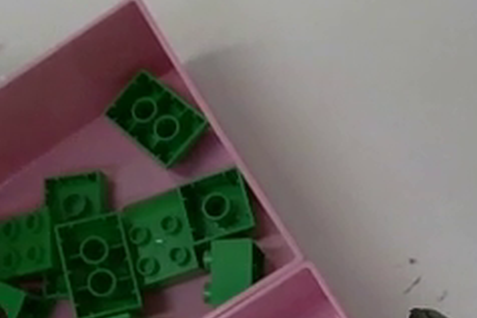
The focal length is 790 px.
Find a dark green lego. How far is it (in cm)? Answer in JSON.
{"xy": [147, 111], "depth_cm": 39.7}
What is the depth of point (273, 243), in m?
0.381
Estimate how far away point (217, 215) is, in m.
0.380
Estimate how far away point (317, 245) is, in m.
0.384
